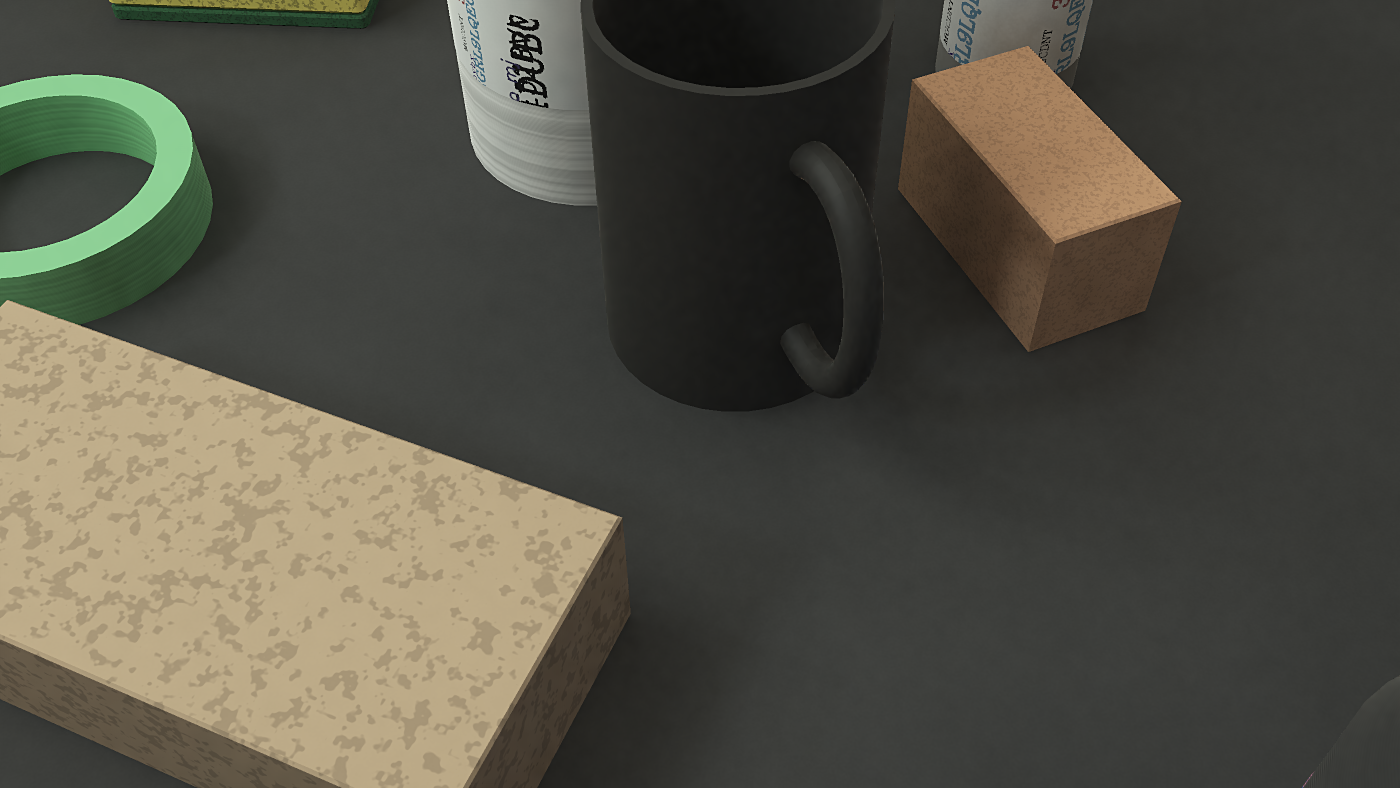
Question: please estimate depth for the mug at 739,192
(in m) Answer in JSON.
Answer: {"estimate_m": 0.352}

Question: Length of the straight line joining the box at 1034,196 and the mug at 739,192? (in m) Answer in JSON.
Answer: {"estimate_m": 0.102}

Question: How far is the spot at pixel 86,284 located from the spot at pixel 10,31? (in m) Answer in JSON.
Answer: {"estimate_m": 0.170}

Question: From where the camera stands, is the box at 1034,196 or the spot at pixel 10,31 closer? Answer in JSON.
Answer: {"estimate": "box at 1034,196"}

